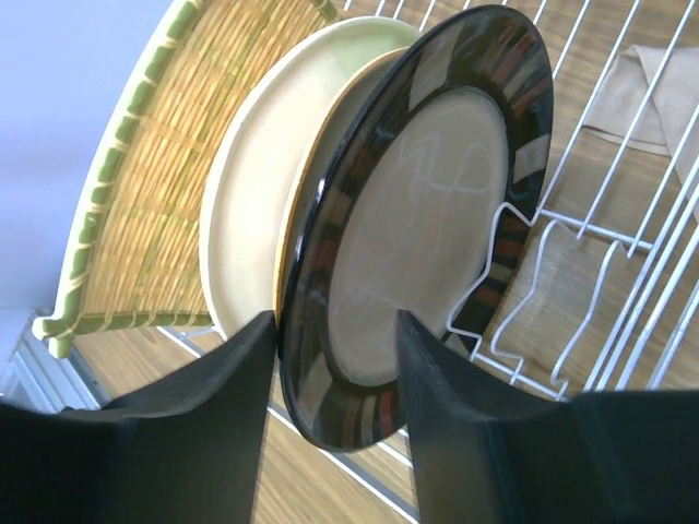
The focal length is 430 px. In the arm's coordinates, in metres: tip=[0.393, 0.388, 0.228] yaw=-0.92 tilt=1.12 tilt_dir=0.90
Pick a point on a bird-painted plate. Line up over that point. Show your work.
Bird-painted plate: at (448, 142)
Where the gripper would land: (466, 333)
Error right in the picture ≈ 0.030 m, ignoring height (the point only appears left of the landing spot because of the viewpoint)
Error up in the picture ≈ 0.081 m
Picture right, in the arm's axes = (cos(yaw), sin(yaw)) = (cos(-0.92), sin(-0.92)) = (0.606, -0.796)
Picture up, in the arm's axes = (-sin(yaw), cos(yaw)) = (0.796, 0.606)
Move = error right * picture right + error up * picture up = 0.030 * (0.606, -0.796) + 0.081 * (0.796, 0.606) = (0.083, 0.025) m
New position = tip + move = (0.393, 0.388) + (0.083, 0.025) = (0.476, 0.413) m
Distance to move = sqrt(0.083^2 + 0.025^2) = 0.087 m
Lined up already (within 0.02 m)? 0.087 >= 0.02, so no
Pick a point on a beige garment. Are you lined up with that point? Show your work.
Beige garment: at (663, 120)
Where the gripper would land: (466, 333)
Error right in the picture ≈ 0.142 m
Error up in the picture ≈ 0.138 m
Picture right, in the arm's axes = (cos(yaw), sin(yaw)) = (cos(-0.92), sin(-0.92)) = (0.606, -0.796)
Picture up, in the arm's axes = (-sin(yaw), cos(yaw)) = (0.796, 0.606)
Move = error right * picture right + error up * picture up = 0.142 * (0.606, -0.796) + 0.138 * (0.796, 0.606) = (0.196, -0.029) m
New position = tip + move = (0.393, 0.388) + (0.196, -0.029) = (0.589, 0.359) m
Distance to move = sqrt(0.196^2 + (-0.029)^2) = 0.198 m
Lined up (within 0.02 m)? 0.198 >= 0.02, so no
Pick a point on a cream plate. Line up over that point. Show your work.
Cream plate: at (275, 122)
Where the gripper would land: (466, 333)
Error right in the picture ≈ -0.031 m
Error up in the picture ≈ 0.084 m
Picture right, in the arm's axes = (cos(yaw), sin(yaw)) = (cos(-0.92), sin(-0.92)) = (0.606, -0.796)
Picture up, in the arm's axes = (-sin(yaw), cos(yaw)) = (0.796, 0.606)
Move = error right * picture right + error up * picture up = -0.031 * (0.606, -0.796) + 0.084 * (0.796, 0.606) = (0.048, 0.076) m
New position = tip + move = (0.393, 0.388) + (0.048, 0.076) = (0.441, 0.464) m
Distance to move = sqrt(0.048^2 + 0.076^2) = 0.090 m
Lined up already (within 0.02 m)? 0.090 >= 0.02, so no
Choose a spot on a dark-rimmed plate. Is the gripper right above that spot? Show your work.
Dark-rimmed plate: at (488, 49)
Where the gripper would land: (466, 333)
Error right in the picture ≈ 0.053 m
Error up in the picture ≈ 0.113 m
Picture right, in the arm's axes = (cos(yaw), sin(yaw)) = (cos(-0.92), sin(-0.92)) = (0.606, -0.796)
Picture up, in the arm's axes = (-sin(yaw), cos(yaw)) = (0.796, 0.606)
Move = error right * picture right + error up * picture up = 0.053 * (0.606, -0.796) + 0.113 * (0.796, 0.606) = (0.122, 0.026) m
New position = tip + move = (0.393, 0.388) + (0.122, 0.026) = (0.515, 0.414) m
Distance to move = sqrt(0.122^2 + 0.026^2) = 0.125 m
Lined up (within 0.02 m)? 0.125 >= 0.02, so no
